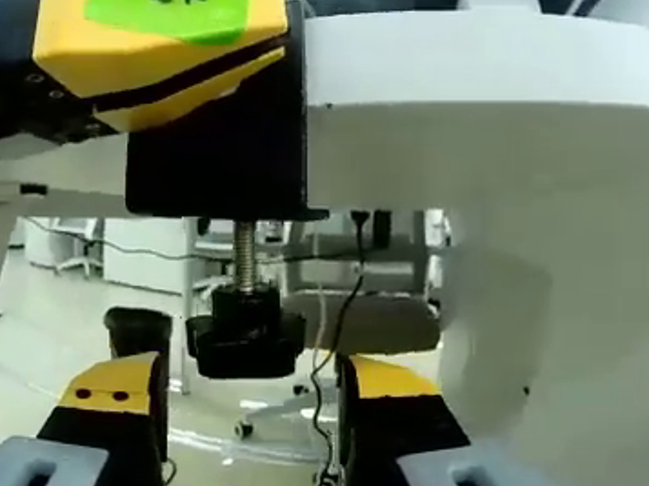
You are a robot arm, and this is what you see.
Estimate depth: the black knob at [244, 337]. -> around 10.0cm
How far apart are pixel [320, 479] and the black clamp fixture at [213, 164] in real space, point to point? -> around 96.3cm
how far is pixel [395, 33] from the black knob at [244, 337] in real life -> around 8.4cm
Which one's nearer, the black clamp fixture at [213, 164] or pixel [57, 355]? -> the black clamp fixture at [213, 164]
